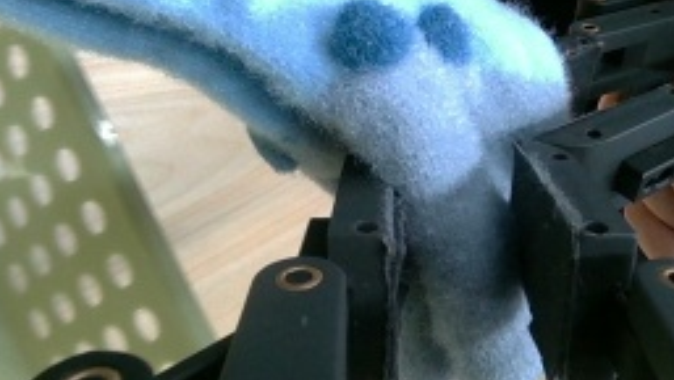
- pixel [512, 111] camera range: 9.8 centimetres
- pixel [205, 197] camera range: 26.4 centimetres
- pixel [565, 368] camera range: 6.8 centimetres
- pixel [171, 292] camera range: 14.7 centimetres
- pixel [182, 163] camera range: 26.3 centimetres
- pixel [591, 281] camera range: 6.4 centimetres
